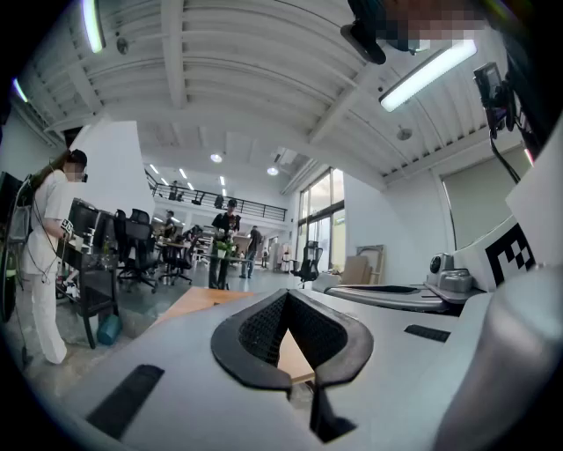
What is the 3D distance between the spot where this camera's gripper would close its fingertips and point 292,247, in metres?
5.918

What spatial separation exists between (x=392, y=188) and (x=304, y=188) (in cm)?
449.3

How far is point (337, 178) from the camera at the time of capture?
4.450 m

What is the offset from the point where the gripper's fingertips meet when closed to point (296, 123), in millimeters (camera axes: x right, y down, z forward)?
(166, -1431, 1447)

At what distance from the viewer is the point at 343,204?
389.7cm

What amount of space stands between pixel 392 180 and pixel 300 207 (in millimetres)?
4546

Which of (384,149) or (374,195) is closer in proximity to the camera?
(384,149)

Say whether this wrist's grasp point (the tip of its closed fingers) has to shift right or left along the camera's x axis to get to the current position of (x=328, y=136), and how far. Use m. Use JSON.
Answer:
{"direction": "right", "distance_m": 0.637}

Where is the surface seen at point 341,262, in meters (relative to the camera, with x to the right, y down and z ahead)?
(1.723, 1.151, 3.711)

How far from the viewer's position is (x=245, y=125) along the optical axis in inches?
54.84

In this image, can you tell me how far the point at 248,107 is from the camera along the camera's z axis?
1.325m

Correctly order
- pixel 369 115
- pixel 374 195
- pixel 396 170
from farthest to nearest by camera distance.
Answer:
pixel 374 195 → pixel 396 170 → pixel 369 115

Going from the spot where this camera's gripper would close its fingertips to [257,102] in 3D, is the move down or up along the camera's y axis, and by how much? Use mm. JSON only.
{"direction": "up", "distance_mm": 1542}

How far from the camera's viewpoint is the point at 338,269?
378.2cm

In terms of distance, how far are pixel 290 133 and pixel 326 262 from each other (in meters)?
3.932

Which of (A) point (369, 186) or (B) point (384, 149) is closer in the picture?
(B) point (384, 149)

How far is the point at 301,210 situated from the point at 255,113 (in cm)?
524.9

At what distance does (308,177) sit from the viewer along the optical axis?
214.20 inches

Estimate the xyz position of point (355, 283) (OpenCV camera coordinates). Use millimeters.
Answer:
(1493, 1224, 2442)

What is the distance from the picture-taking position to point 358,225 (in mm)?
3005

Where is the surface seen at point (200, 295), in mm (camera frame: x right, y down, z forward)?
(-630, 534, 831)

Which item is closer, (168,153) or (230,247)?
(230,247)

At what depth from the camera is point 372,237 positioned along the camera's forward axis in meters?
2.581

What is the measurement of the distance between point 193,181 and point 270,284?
22.588 feet

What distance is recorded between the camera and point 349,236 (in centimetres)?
322.3

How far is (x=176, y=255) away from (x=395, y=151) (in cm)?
422.7

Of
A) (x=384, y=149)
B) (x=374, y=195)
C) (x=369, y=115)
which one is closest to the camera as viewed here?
(x=369, y=115)
